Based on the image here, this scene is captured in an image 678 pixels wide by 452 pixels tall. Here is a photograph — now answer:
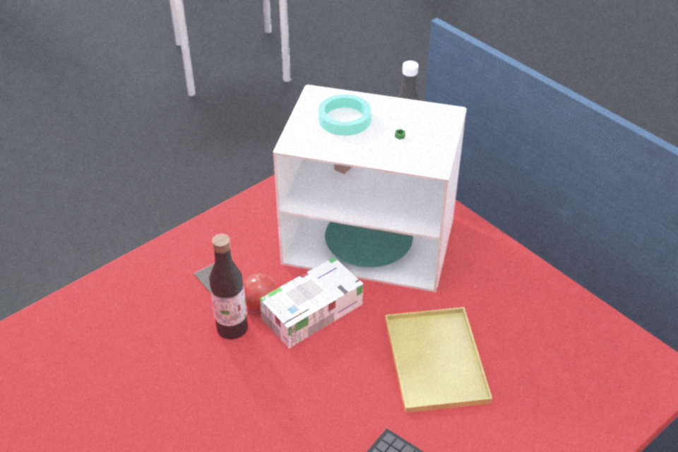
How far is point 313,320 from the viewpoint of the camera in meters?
1.62

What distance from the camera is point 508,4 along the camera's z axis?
12.871ft

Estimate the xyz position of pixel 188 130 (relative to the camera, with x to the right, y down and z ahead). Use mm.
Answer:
(-559, -355, 3252)

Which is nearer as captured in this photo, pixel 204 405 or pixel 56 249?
pixel 204 405

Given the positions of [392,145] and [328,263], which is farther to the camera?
[328,263]

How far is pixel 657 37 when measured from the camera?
3722 mm

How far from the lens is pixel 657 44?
3681 mm

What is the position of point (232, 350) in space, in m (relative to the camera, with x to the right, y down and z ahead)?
(-0.196, 0.230, 1.621)

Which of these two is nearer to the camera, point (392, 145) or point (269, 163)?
point (392, 145)

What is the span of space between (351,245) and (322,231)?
0.250ft

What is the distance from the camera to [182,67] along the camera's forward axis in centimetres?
355.8

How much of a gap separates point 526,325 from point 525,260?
0.571 feet

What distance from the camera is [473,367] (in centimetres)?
158.8

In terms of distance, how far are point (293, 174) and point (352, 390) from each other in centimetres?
44.8

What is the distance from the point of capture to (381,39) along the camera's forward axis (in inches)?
146.17

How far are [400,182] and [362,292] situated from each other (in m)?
0.23

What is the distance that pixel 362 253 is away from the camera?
1.79m

